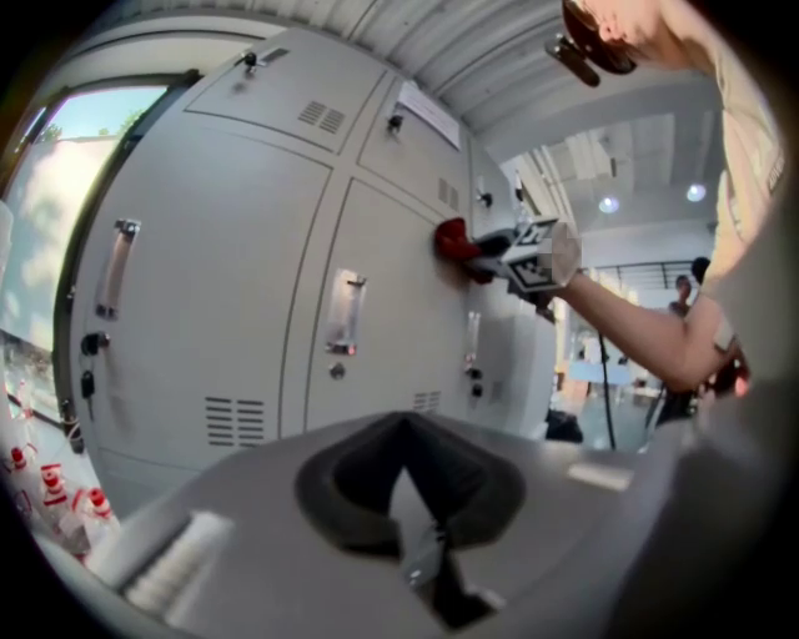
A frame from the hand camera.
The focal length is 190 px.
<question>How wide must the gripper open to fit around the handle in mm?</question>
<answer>41 millimetres.</answer>
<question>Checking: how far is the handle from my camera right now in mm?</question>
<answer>238 millimetres.</answer>
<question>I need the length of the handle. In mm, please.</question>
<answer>110 millimetres.</answer>
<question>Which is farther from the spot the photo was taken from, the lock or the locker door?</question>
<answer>The locker door.</answer>
